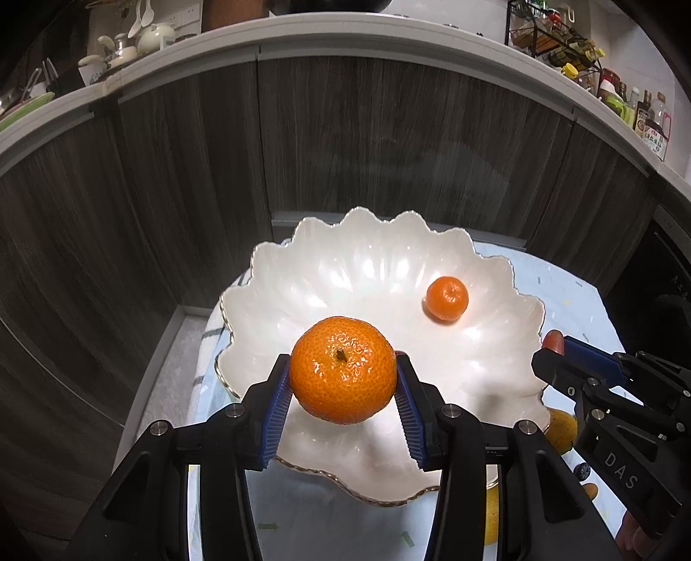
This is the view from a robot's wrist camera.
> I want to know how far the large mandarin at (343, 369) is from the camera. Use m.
That's 0.093 metres.
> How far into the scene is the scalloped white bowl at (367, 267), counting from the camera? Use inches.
It's roughly 11.5 inches from the lens.
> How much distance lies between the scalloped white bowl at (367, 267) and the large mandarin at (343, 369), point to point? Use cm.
Roughly 20.8 centimetres in a straight line.
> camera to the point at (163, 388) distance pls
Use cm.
Approximately 64.8 centimetres.
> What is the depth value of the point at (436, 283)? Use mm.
Close to 254 millimetres.
